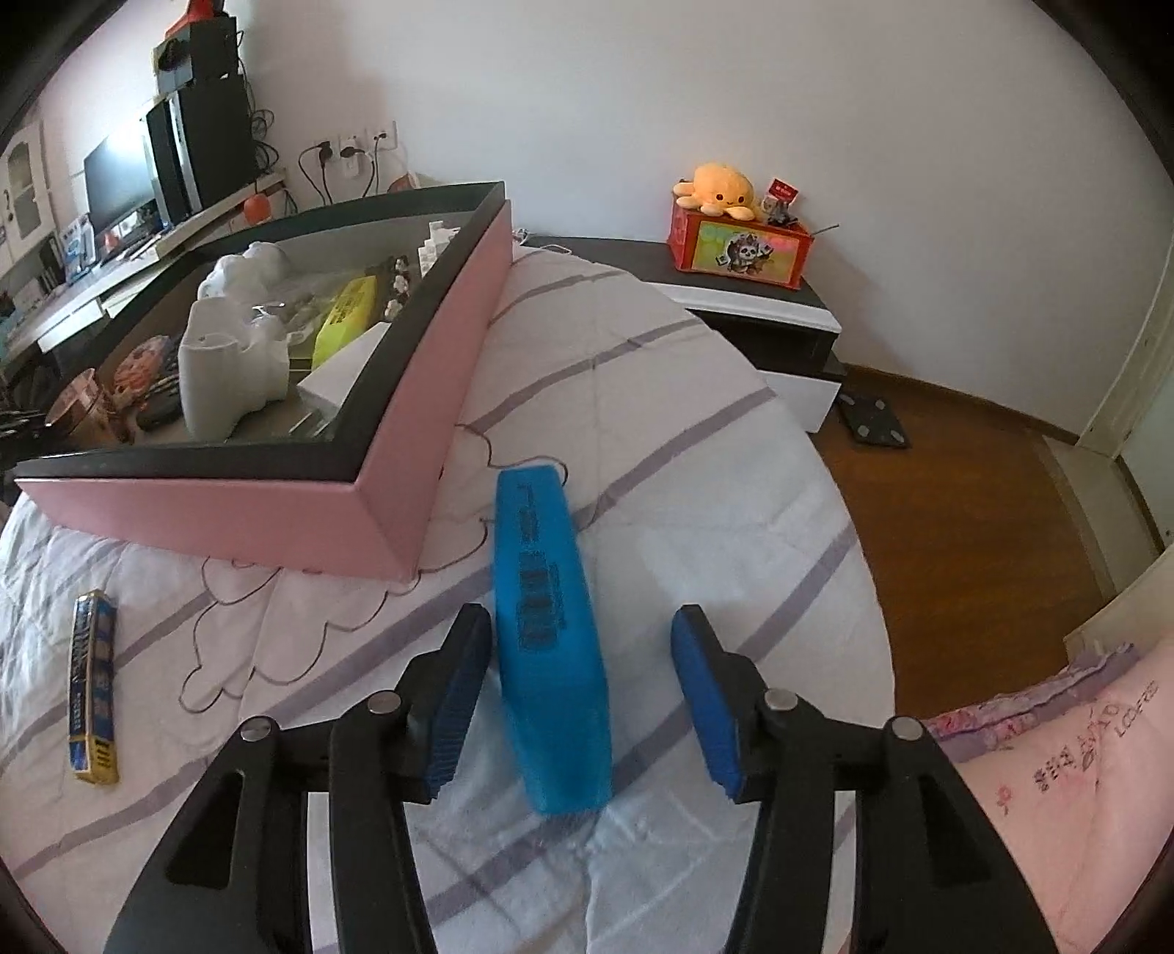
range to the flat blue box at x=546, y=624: 10.5 centimetres
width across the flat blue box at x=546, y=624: 2.5 centimetres
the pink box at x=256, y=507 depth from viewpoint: 10.2 centimetres
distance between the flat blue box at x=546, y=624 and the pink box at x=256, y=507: 8.6 centimetres
